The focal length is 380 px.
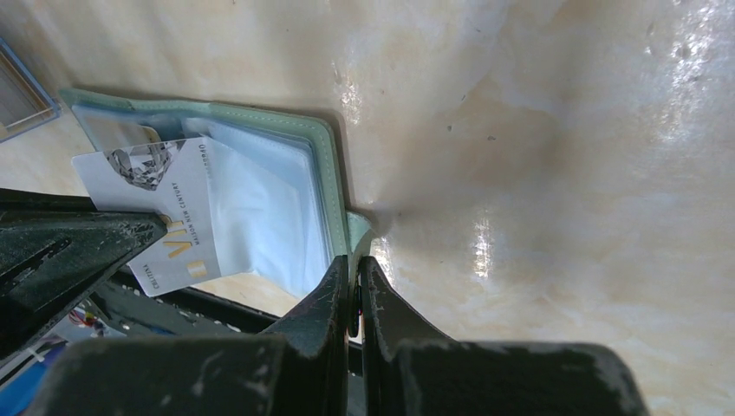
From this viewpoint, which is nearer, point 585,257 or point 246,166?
point 585,257

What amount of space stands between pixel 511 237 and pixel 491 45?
6.4 cm

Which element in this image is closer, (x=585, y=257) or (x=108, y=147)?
(x=585, y=257)

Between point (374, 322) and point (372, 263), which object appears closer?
point (374, 322)

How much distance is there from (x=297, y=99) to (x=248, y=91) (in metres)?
0.022

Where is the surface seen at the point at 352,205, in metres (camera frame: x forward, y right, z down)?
(0.154, -0.006, -0.002)

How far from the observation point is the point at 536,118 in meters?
0.102

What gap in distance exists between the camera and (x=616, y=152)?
0.322 ft

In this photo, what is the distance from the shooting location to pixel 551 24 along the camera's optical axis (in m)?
0.087

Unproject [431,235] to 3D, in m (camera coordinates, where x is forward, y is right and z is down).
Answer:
(0.145, 0.024, 0.010)

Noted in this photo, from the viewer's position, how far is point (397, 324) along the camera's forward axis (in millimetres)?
81

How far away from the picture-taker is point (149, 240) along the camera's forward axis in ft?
0.562

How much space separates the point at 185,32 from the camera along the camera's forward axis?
0.136 meters

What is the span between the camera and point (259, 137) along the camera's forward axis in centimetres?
14.5

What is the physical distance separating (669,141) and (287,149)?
11.7cm

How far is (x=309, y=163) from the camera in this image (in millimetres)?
142

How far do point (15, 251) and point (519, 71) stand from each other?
192 millimetres
